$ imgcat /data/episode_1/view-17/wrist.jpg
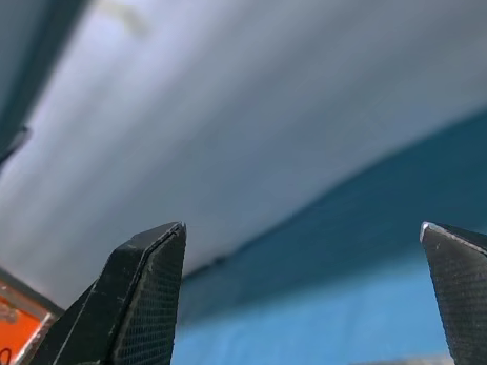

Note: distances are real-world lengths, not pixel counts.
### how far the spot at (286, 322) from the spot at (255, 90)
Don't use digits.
twenty-nine centimetres

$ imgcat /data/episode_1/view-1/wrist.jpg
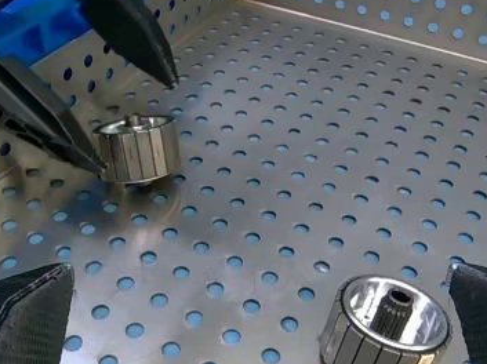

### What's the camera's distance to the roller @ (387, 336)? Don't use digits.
sixteen centimetres

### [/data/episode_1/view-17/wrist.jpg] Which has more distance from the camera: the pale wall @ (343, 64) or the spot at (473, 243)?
the pale wall @ (343, 64)

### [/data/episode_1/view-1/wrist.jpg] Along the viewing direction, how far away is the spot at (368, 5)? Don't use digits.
thirty-six centimetres

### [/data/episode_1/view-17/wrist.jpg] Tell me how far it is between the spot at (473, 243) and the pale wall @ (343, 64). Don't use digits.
forty-three centimetres

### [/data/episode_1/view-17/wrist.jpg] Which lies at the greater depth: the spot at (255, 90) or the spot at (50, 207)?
the spot at (50, 207)

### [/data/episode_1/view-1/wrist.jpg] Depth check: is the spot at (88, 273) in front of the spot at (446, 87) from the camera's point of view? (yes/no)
yes

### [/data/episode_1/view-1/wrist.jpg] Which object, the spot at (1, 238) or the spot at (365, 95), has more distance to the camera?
the spot at (365, 95)

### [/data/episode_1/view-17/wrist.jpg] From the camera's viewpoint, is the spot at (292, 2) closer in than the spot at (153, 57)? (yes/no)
yes

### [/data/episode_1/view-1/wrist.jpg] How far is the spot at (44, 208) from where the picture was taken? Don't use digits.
twenty-two centimetres

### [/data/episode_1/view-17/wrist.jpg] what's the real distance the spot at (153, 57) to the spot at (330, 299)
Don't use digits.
thirty-eight centimetres

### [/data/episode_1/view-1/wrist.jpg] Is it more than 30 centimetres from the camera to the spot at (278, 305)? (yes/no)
no

